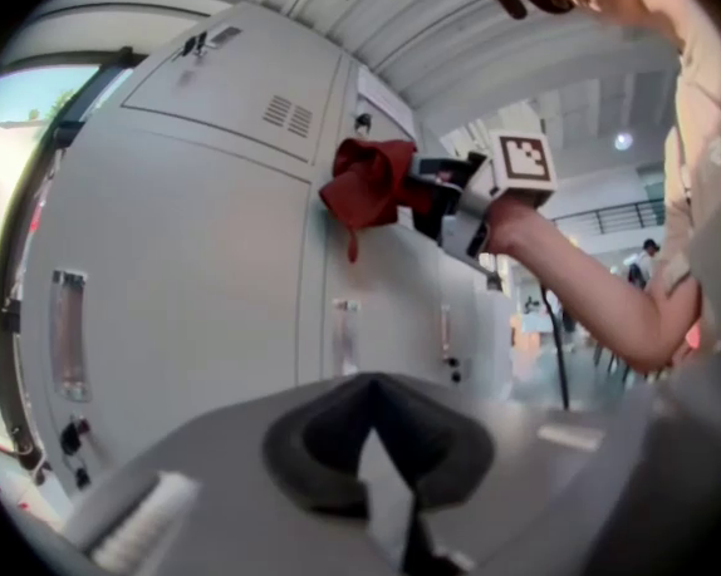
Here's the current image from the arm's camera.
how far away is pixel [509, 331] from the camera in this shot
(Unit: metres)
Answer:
about 0.815 metres
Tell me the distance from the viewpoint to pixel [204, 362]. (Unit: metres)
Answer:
about 0.138 metres
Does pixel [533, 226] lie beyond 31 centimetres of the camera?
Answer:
no
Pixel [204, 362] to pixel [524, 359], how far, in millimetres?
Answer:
about 4289 millimetres
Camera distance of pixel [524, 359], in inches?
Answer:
about 107.1 inches
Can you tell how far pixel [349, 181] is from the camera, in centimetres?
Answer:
about 19.7 centimetres
